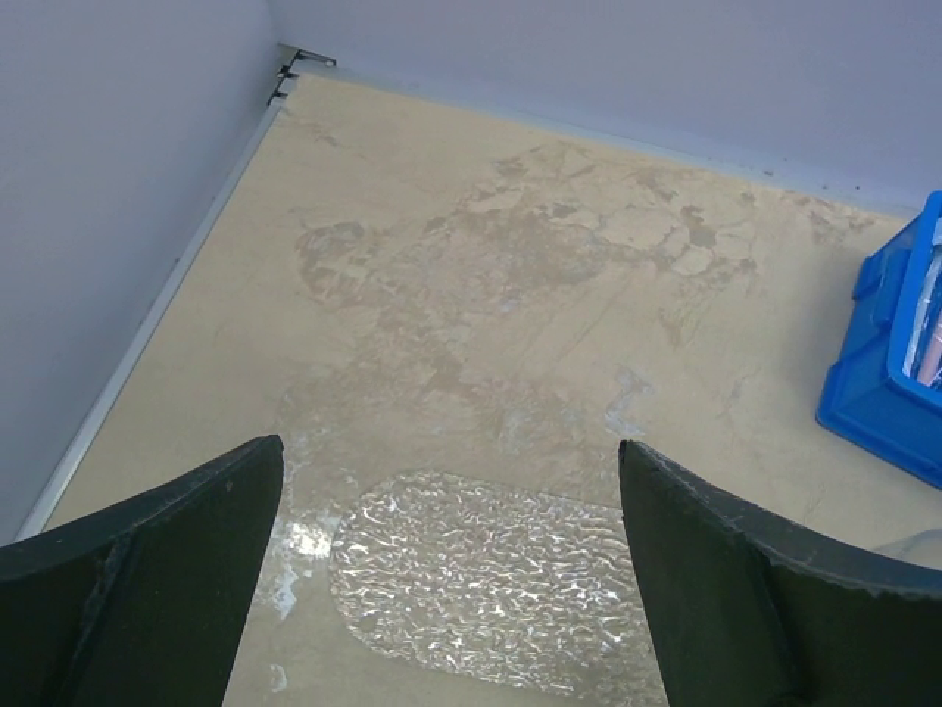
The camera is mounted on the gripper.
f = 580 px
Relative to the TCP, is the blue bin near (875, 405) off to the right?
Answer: Yes.
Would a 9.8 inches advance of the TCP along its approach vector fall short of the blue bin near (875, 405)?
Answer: No.
